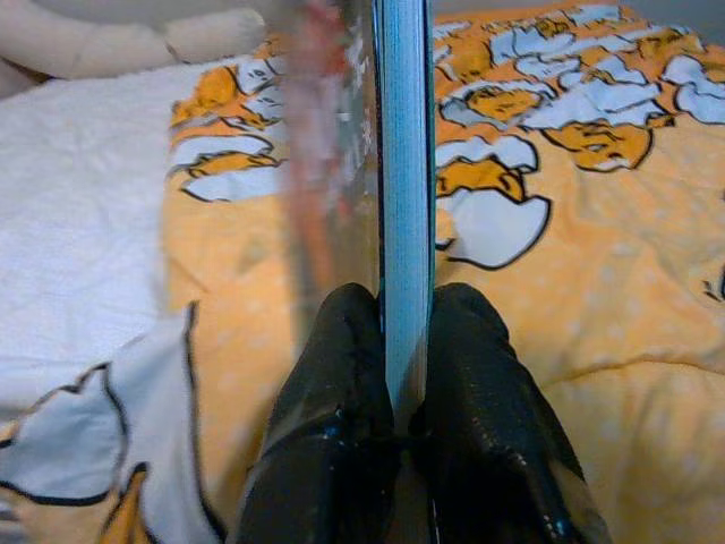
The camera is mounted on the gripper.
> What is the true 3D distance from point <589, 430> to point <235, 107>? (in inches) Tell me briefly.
The estimated distance from point <235, 107> to point <589, 430> is 30.3 in.
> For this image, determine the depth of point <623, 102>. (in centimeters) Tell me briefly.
Along the camera's viewing axis, point <623, 102> is 58.1 cm out.
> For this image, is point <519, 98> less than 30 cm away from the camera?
No.
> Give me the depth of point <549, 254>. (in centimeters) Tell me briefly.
Point <549, 254> is at a depth of 36.2 cm.
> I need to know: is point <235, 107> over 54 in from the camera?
No.
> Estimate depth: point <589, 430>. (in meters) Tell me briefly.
Point <589, 430> has a depth from the camera of 0.258 m.
